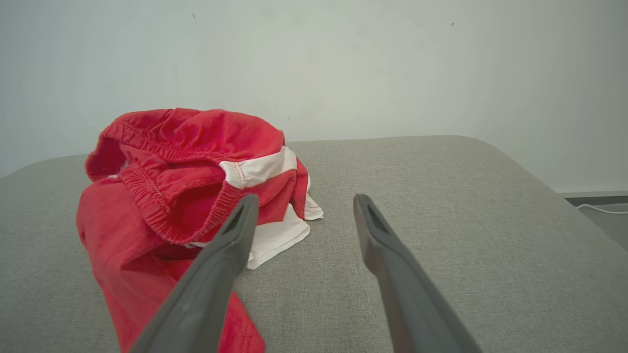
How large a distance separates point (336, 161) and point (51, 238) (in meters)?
0.392

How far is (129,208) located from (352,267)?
7.71 inches

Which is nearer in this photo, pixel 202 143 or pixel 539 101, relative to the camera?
pixel 202 143

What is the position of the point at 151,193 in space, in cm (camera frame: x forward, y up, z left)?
(16.5, -1.2, 11.2)

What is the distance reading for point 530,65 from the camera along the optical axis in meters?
0.544

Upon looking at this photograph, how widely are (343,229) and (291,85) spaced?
0.425 m

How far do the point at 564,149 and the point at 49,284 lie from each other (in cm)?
109.9

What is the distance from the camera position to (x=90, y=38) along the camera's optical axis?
52.9 centimetres

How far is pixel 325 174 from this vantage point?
365mm

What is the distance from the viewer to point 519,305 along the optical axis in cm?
20.7

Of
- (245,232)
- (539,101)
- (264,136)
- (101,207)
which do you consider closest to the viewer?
(245,232)

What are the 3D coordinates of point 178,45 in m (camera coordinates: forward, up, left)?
(0.538, 0.296, 0.308)

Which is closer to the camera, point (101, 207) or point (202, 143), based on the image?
point (101, 207)

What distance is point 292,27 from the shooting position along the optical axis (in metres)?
0.517

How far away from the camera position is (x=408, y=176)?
355mm

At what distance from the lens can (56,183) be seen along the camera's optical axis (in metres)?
0.389

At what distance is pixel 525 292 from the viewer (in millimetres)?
215

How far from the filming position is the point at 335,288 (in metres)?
0.223

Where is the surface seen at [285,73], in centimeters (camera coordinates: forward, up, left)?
(56.8, 24.1, 6.6)

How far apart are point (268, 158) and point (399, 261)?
165 mm

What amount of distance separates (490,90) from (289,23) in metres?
0.505

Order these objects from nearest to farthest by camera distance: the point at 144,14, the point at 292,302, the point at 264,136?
the point at 292,302 < the point at 264,136 < the point at 144,14
